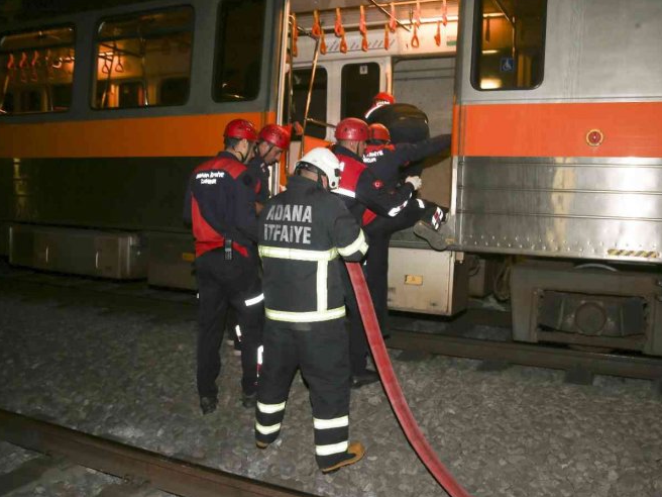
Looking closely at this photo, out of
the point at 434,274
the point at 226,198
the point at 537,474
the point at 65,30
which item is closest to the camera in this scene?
the point at 537,474

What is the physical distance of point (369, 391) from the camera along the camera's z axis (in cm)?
463

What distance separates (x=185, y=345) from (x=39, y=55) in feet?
13.6

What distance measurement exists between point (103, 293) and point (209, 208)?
3881 millimetres

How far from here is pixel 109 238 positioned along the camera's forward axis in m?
7.07

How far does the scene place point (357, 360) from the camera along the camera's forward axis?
15.6ft

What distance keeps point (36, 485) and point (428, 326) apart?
3.82 meters

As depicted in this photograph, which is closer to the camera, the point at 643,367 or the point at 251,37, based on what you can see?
the point at 643,367

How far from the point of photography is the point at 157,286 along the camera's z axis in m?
6.81

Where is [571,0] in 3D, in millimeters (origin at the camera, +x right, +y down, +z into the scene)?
(1668, -1718, 4453)

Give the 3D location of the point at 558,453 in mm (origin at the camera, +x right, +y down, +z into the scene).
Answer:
(1278, 1147, 3618)

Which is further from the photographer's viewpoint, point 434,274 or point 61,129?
point 61,129

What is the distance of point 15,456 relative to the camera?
389cm

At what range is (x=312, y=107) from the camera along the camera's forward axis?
28.3 feet

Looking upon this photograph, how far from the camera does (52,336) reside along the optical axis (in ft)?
20.0

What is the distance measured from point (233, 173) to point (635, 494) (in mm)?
2959

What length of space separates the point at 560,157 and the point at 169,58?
3957mm

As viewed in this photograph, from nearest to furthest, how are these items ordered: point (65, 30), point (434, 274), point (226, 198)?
point (226, 198) < point (434, 274) < point (65, 30)

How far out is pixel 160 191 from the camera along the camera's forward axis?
6582 mm

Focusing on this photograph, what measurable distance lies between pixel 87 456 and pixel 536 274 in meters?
3.23

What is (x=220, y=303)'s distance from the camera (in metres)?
4.44

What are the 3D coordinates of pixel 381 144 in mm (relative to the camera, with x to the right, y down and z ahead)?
(384, -776, 4902)

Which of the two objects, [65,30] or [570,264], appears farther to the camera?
[65,30]
